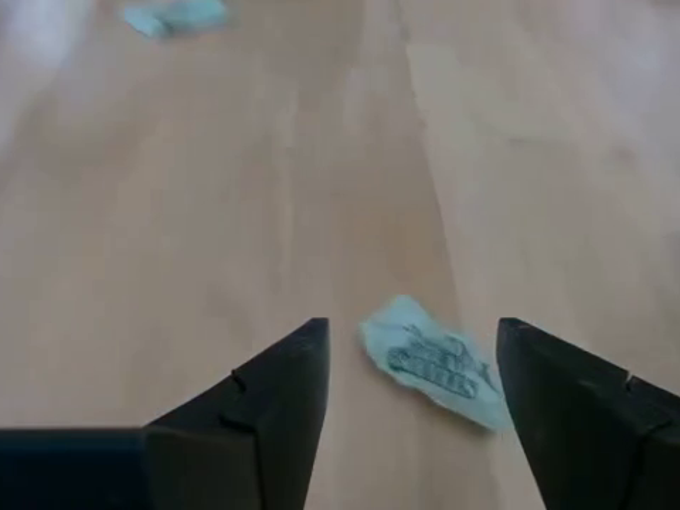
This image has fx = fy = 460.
spatial distance the crumpled sachet located at (431, 361) to the spot at (211, 132) (mm): 153
depth of the spot at (220, 194) (mm): 200
shallower of the spot at (633, 29) and the spot at (211, 132): spot at (211, 132)
the crumpled sachet located at (431, 361) range from camera (mm): 153
